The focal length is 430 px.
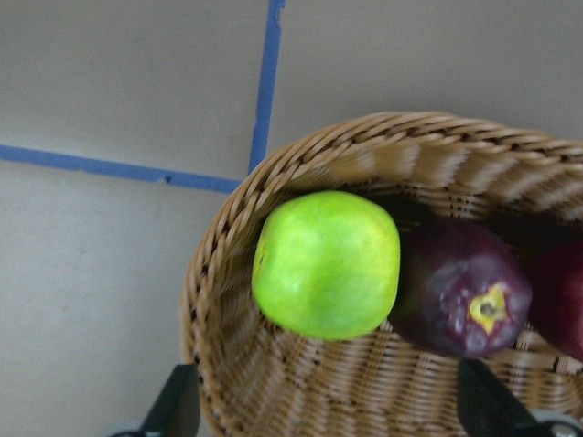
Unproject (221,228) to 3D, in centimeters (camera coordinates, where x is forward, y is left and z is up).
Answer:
(21.9, 3.6, -0.5)

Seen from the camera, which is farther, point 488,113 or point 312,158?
point 488,113

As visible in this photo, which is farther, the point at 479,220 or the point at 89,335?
the point at 89,335

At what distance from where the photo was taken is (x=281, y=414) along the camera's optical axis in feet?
0.91

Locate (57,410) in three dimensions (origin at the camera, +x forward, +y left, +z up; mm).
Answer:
(316, 174, -143)

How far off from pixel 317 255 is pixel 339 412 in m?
0.15

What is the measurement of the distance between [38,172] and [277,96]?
169 mm

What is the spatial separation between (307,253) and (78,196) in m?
0.18

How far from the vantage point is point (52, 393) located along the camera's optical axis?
314mm

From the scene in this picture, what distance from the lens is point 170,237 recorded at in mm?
295

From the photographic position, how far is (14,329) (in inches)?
12.03

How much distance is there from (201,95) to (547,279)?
0.24 m

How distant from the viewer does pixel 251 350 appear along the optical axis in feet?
0.90

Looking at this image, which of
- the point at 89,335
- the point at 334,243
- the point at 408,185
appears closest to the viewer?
the point at 334,243

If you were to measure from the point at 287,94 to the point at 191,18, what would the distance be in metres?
0.08

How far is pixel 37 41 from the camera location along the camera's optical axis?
27.3 cm

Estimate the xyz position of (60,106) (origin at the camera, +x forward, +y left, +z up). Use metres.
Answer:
(0.280, 0.152, 0.074)

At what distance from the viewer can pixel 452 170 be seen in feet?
0.81

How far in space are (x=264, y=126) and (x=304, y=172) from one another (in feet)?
0.26

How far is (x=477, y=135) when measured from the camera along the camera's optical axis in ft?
0.69

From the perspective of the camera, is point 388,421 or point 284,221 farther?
point 388,421

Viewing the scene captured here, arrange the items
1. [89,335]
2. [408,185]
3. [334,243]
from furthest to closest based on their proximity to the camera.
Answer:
1. [89,335]
2. [408,185]
3. [334,243]

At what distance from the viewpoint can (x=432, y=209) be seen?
0.27 metres
